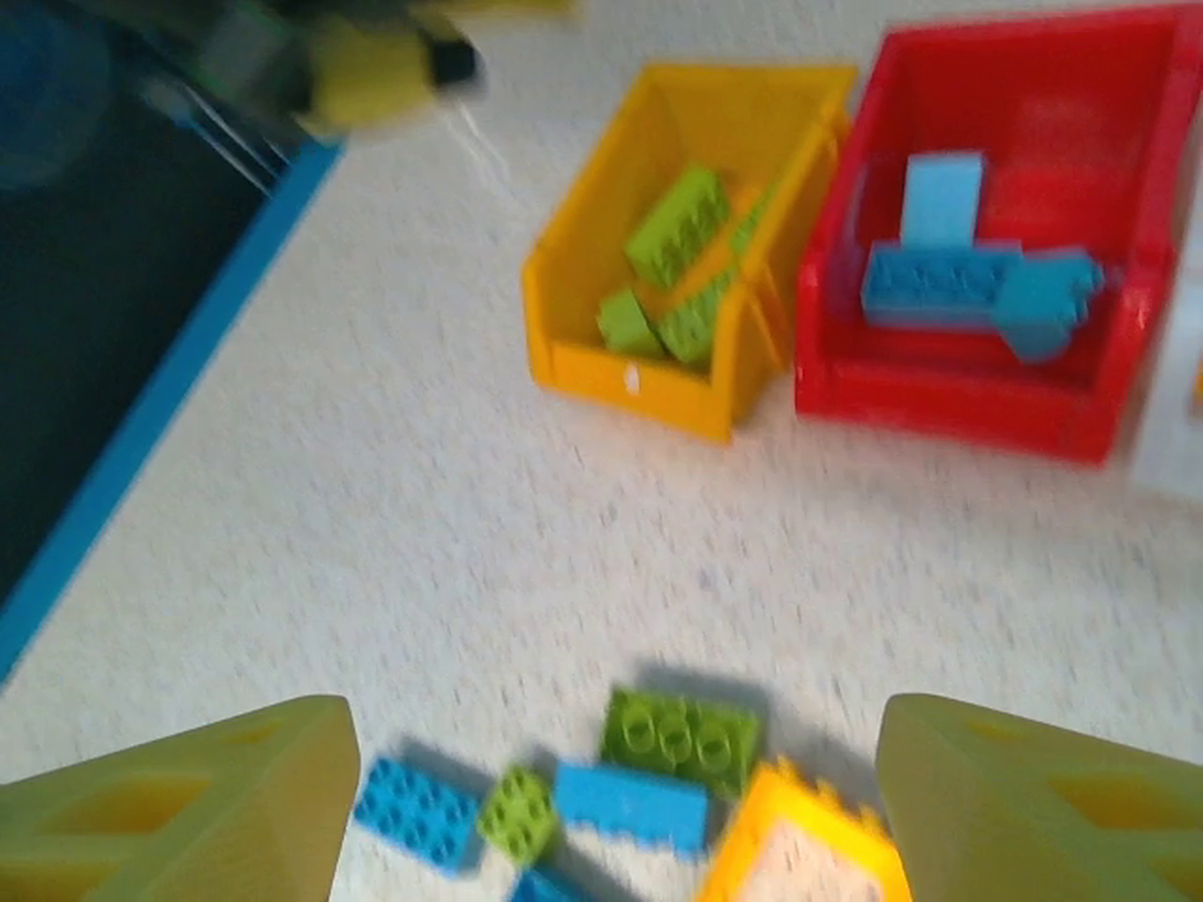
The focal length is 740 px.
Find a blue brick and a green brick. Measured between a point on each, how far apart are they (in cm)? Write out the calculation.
Blue brick: pixel (630, 805), depth ~ 28.3 cm
Green brick: pixel (681, 735), depth ~ 29.8 cm
Difference in the image plane ~ 3.0 cm
Depth difference = 29.8 - 28.3 = 1.5 cm
Distance = sqrt(difference in the image plane**2 + depth difference**2) = sqrt(3.0**2 + 1.5**2) = 3.4 cm
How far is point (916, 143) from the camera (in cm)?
36.5
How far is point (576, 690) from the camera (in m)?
0.344
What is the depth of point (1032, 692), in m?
0.273
